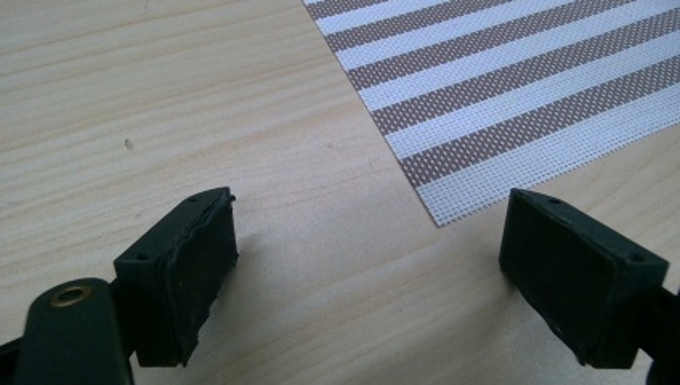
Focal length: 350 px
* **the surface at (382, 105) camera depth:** 128 mm
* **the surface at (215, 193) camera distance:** 83 mm
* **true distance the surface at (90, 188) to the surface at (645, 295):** 142 mm
